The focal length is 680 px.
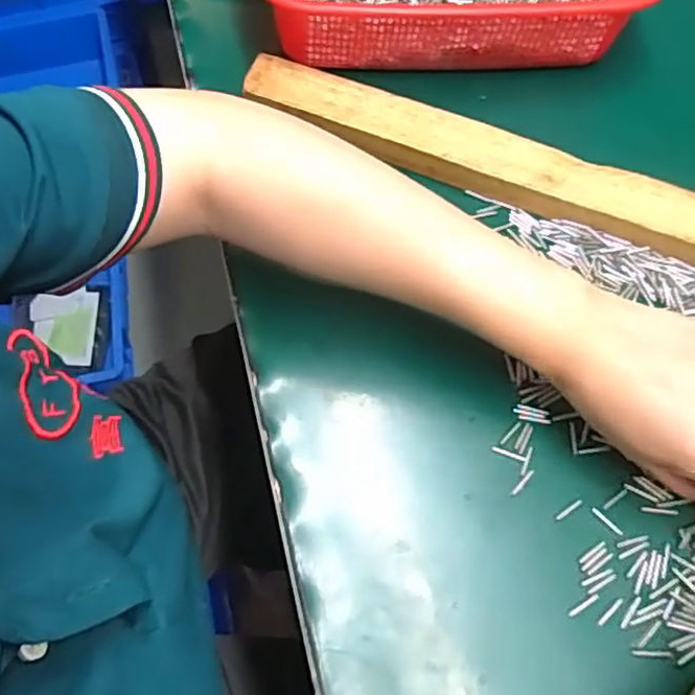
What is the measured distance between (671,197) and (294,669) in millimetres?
444

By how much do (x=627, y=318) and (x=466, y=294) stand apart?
0.080m

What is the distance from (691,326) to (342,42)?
0.959 feet

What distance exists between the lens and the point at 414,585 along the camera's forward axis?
354 millimetres

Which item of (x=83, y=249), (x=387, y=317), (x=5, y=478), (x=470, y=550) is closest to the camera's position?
(x=5, y=478)

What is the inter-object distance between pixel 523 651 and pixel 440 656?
0.039 metres

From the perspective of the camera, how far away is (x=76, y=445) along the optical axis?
0.271 metres

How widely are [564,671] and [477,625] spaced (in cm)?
4.2

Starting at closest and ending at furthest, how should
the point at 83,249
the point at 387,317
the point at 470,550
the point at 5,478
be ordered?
the point at 5,478 < the point at 83,249 < the point at 470,550 < the point at 387,317

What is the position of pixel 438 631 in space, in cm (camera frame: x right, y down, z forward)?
(4.1, 13.2, 34.7)

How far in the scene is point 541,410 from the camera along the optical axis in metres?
0.391

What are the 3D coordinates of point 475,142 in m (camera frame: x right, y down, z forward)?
(0.083, -0.137, 0.440)

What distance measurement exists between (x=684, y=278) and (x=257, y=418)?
0.271m

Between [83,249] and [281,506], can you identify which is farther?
[281,506]

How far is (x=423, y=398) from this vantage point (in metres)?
0.394

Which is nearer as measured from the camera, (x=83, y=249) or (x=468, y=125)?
(x=83, y=249)

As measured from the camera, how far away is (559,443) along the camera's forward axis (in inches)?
15.12

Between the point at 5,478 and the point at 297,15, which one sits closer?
the point at 5,478

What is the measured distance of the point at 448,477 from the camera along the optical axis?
0.378 m

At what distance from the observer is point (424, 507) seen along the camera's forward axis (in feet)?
1.218

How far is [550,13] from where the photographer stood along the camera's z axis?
430mm

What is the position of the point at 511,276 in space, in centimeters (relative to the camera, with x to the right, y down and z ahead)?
(7.6, -3.5, 32.4)

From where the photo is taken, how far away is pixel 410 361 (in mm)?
402
